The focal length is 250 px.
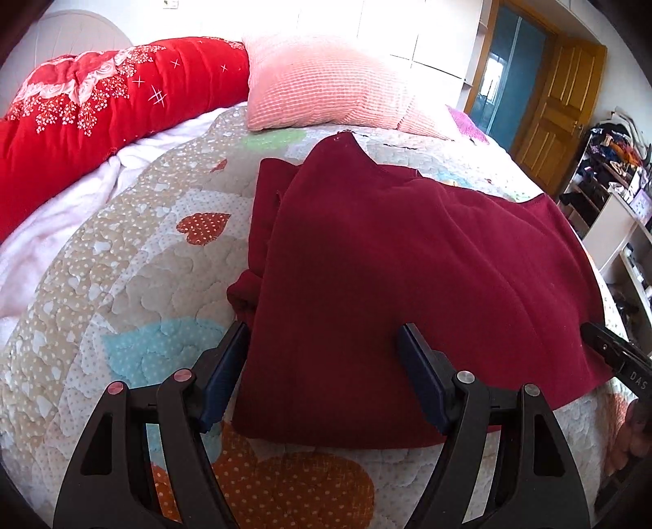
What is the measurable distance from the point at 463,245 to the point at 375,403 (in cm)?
12.1

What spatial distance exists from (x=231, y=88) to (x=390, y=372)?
0.554 m

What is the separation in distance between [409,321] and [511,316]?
0.075 meters

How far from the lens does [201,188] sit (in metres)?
0.217

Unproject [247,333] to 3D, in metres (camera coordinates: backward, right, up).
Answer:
(-0.107, -0.034, -0.030)

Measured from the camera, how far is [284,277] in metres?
0.119

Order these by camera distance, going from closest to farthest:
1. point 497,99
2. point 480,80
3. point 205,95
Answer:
1. point 205,95
2. point 480,80
3. point 497,99

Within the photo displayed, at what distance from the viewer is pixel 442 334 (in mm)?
117

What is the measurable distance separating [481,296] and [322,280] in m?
0.099

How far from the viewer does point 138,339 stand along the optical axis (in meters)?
0.111

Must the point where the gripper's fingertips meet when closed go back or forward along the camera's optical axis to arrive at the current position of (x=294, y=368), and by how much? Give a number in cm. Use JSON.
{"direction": "back", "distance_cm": 3.3}

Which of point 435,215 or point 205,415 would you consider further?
point 435,215

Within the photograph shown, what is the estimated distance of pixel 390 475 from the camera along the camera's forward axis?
81 millimetres

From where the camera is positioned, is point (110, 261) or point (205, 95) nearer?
point (110, 261)

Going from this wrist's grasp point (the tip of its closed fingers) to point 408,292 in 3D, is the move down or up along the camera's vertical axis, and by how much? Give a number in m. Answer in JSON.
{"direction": "up", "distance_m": 0.020}

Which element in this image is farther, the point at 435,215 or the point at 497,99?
the point at 497,99

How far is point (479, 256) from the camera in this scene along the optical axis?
15.0cm

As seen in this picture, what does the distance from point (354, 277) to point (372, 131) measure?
1.087 ft

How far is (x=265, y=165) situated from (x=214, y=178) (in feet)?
0.219

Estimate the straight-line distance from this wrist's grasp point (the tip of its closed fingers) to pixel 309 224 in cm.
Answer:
5.9

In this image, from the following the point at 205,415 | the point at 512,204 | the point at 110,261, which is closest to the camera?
the point at 205,415

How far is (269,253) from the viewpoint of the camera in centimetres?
12.5

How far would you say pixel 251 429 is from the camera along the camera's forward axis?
0.275ft

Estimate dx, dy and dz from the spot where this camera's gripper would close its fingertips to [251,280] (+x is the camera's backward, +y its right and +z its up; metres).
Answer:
(-0.004, -0.039, 0.027)

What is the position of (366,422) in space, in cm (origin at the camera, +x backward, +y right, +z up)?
(-9.0, 1.8, -6.6)

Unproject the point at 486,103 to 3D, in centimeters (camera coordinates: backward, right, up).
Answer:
(-196.1, 188.3, 186.1)

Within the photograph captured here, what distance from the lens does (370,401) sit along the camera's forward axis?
0.094 meters
